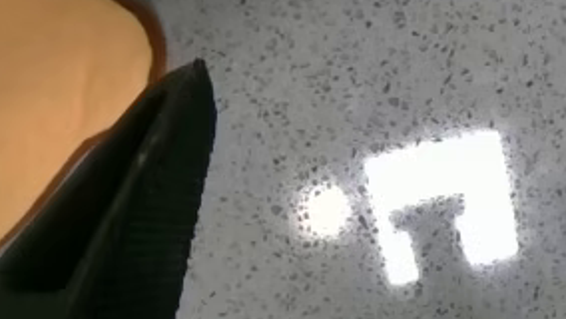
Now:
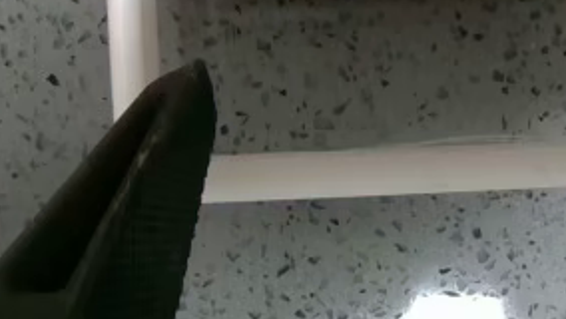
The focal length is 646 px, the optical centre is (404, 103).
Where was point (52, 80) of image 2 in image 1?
out of view
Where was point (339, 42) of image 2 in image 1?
out of view
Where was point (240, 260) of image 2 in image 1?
out of view
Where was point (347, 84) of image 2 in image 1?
out of view
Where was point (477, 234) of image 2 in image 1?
out of view
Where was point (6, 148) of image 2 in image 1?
out of view
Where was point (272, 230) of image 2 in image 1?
out of view
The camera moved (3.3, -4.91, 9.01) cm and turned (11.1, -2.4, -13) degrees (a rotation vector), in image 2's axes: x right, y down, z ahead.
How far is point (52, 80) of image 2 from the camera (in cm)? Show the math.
Match in image 1: out of view, so can't triangulate
Depth by eye ≈ 17.6 cm
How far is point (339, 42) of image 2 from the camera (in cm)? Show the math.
Match in image 1: out of view, so can't triangulate
Depth by eye ≈ 18.1 cm
